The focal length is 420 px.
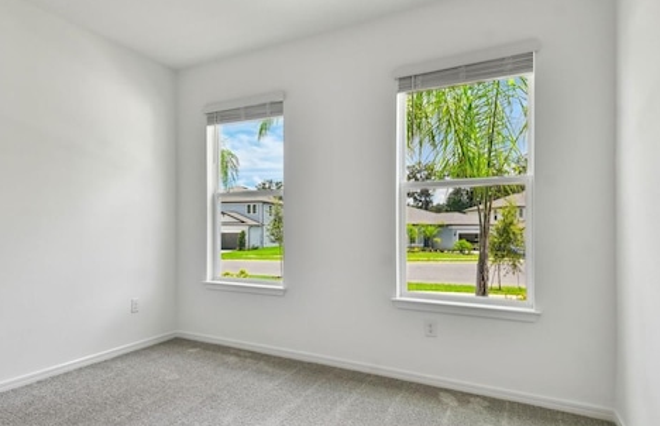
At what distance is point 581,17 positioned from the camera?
2.70m

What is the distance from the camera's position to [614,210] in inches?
102

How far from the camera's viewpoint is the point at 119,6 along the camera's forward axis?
293 centimetres

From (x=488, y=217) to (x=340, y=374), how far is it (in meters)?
1.51

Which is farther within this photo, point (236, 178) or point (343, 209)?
point (236, 178)

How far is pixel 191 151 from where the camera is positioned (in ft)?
13.1

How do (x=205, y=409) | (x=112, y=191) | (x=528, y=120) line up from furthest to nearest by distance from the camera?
(x=112, y=191), (x=528, y=120), (x=205, y=409)

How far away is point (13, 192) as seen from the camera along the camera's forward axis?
2.67 metres

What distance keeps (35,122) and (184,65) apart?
1534mm

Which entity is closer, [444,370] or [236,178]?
[444,370]

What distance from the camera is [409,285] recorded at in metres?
3.14

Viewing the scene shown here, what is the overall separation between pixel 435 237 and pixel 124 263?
101 inches

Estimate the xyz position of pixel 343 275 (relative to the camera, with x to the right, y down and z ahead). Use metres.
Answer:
(0.09, 0.49, 3.28)

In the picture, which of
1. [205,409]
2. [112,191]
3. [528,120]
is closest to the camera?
[205,409]

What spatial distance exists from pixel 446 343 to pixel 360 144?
5.06ft

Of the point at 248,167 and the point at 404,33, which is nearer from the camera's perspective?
the point at 404,33

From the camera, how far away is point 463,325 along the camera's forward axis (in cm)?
290

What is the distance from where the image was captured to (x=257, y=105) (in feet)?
12.0

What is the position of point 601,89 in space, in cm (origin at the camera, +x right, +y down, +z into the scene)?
(153, -69, 264)

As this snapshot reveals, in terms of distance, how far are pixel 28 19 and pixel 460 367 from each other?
380 centimetres

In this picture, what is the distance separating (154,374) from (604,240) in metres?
3.05

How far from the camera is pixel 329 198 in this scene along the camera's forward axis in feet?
11.0

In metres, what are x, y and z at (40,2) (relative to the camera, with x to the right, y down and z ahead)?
(-2.01, -1.46, 2.83)
